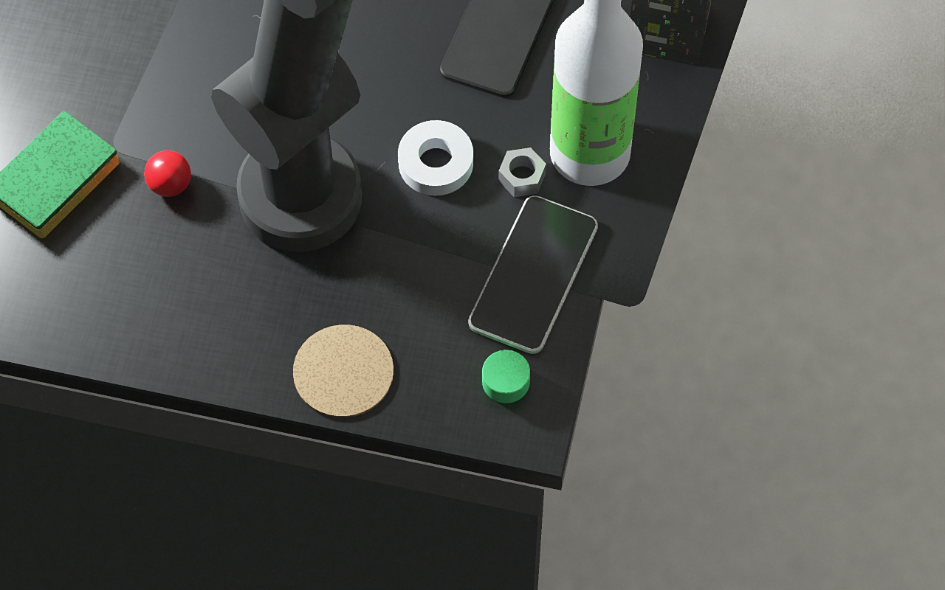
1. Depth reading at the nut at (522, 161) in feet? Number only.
7.1
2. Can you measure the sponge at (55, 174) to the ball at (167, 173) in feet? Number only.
0.4
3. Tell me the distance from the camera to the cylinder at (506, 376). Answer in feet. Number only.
6.7
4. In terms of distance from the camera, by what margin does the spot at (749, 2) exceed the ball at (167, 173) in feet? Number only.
3.3
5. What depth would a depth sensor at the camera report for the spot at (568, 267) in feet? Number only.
6.9
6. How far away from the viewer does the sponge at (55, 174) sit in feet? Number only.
7.0
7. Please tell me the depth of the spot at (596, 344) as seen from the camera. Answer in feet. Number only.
9.6
